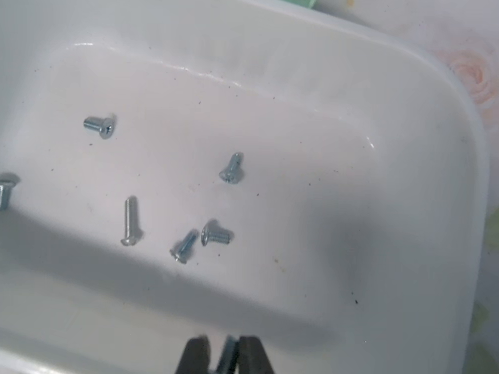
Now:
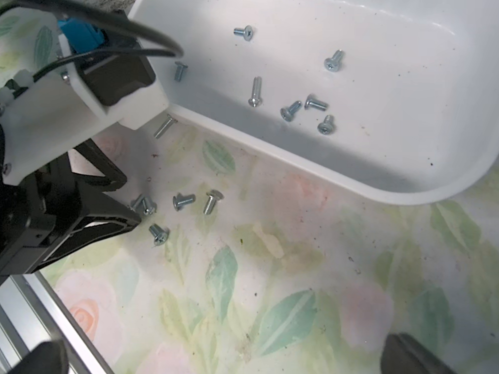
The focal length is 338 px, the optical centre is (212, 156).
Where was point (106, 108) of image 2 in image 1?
moved
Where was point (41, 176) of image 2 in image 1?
moved
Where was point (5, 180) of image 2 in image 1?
moved
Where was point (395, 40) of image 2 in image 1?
[300, 135]
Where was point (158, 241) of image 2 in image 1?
out of view
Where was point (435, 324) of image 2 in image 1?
out of view
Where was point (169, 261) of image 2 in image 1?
out of view
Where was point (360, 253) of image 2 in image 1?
out of view
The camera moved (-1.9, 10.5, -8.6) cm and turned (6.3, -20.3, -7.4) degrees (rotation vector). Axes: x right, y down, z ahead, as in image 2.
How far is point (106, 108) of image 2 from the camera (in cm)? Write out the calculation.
In image 1: it moved, so can't triangulate
Depth ≈ 16.9 cm
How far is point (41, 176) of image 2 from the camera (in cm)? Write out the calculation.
In image 1: it moved, so can't triangulate
Depth ≈ 18.4 cm
